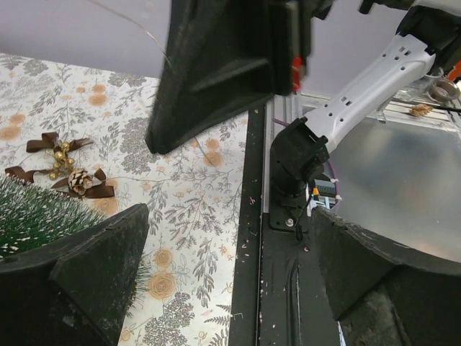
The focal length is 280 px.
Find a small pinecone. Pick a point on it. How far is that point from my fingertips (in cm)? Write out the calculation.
Where the fingertips would meet: pixel (227, 212), depth: about 14.9 cm
Small pinecone: pixel (81, 180), depth: about 46.9 cm
Ahead = object depth - fingertip depth = 46.9 - 14.9 = 32.0 cm
Right of the fingertips: about -25.1 cm
Down from the fingertips: about -1.1 cm
Total distance = sqrt(ahead^2 + right^2 + down^2) = sqrt(32.0^2 + (-25.1)^2 + (-1.1)^2) = 40.7 cm
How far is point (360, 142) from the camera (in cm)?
66.2
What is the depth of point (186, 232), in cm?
47.5
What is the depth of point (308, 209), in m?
0.530
